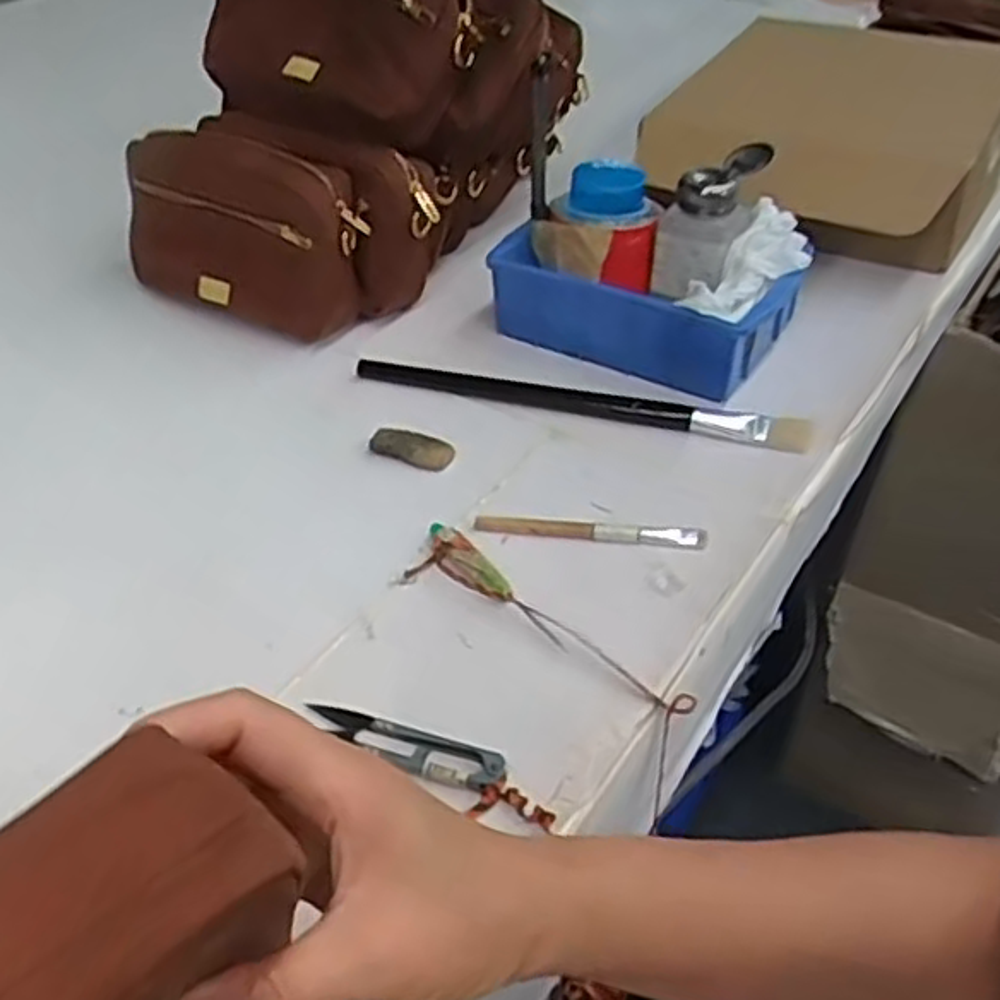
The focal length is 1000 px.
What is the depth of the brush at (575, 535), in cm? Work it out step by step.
Edge pixels: (472, 523), (706, 540)
True size across the view ≈ 13.1 cm
Size in pixels = √((706 − 472)² + (540 − 523)²) = 235 px
Distance = focal length × true size ÷ size in pixels = 1000 × 13.1 ÷ 235 = 55.7 cm
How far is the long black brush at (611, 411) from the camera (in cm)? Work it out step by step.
Edge pixels: (355, 374), (812, 437)
True size across the view ≈ 30.1 cm
Size in pixels = √((812 − 355)² + (437 − 374)²) = 461 px
Distance = focal length × true size ÷ size in pixels = 1000 × 30.1 ÷ 461 = 65.3 cm
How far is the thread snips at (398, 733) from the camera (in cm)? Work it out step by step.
Edge pixels: (307, 708), (506, 768)
True size across the view ≈ 9.4 cm
Size in pixels = √((506 − 307)² + (768 − 708)²) = 208 px
Distance = focal length × true size ÷ size in pixels = 1000 × 9.4 ÷ 208 = 45.2 cm
